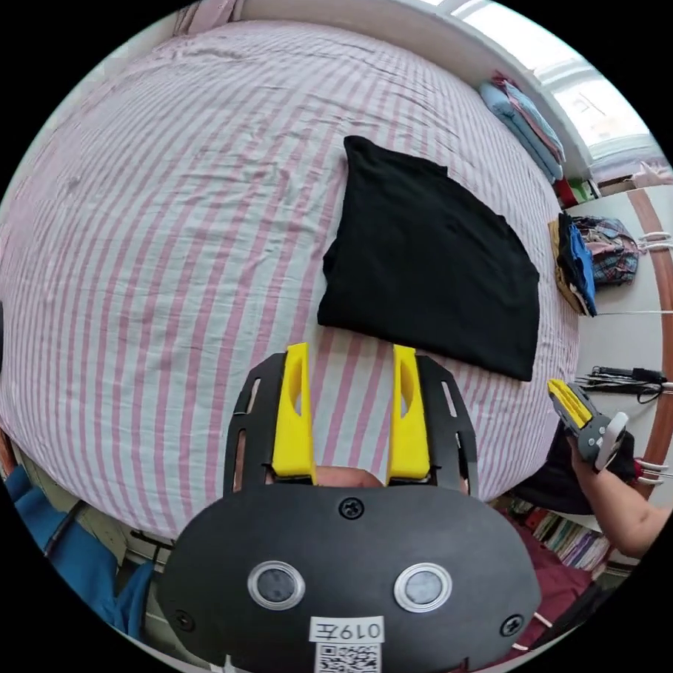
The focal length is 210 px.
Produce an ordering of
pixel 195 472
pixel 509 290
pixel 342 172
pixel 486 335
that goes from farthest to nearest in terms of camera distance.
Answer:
pixel 509 290, pixel 486 335, pixel 342 172, pixel 195 472

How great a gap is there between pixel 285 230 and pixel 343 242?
8.0 cm

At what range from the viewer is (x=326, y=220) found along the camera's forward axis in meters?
0.27

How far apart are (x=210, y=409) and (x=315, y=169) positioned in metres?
0.37

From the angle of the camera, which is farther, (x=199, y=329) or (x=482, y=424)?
(x=482, y=424)

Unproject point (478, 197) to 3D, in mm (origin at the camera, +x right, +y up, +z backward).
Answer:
(335, 338, -364)

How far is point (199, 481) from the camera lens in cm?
20.3

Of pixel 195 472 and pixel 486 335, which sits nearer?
pixel 195 472

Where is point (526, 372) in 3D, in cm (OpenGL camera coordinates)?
(46.2, -8.3, -37.6)

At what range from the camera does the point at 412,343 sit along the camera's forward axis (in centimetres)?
27.2

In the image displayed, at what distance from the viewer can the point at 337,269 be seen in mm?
235

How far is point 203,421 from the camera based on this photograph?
0.711ft

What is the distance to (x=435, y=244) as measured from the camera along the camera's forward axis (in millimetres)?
301

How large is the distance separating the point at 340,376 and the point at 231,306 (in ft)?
0.53

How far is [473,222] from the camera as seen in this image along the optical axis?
339 millimetres

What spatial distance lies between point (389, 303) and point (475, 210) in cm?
33.2

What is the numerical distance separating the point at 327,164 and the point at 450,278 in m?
0.27

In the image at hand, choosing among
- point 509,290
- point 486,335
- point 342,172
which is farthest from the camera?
point 509,290

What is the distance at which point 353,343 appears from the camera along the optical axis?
0.27m

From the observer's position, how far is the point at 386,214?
0.895ft

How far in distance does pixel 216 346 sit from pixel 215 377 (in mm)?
36

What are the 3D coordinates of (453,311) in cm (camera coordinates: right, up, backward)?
(18.6, 4.2, -30.1)

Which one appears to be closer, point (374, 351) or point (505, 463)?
point (374, 351)
